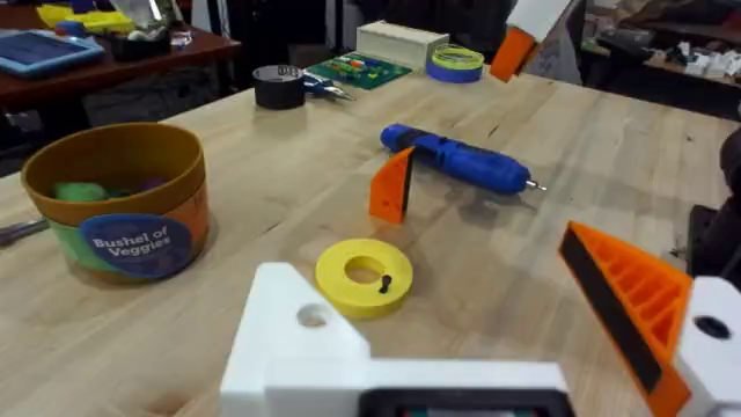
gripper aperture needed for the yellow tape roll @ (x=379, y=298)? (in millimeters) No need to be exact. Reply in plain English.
Close to 85 millimetres.
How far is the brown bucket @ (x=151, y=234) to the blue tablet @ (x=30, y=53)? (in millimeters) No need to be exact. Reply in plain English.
Approximately 1182 millimetres.
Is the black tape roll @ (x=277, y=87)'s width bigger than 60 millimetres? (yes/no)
yes
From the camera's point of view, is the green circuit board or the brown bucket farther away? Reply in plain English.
Looks like the green circuit board.
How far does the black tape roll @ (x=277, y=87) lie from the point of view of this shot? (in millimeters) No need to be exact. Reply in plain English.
Maybe 703 millimetres.
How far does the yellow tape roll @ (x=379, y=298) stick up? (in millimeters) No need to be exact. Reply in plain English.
It stands 23 millimetres high.
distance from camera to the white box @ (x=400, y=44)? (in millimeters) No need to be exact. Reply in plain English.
The white box @ (x=400, y=44) sits about 977 millimetres away.
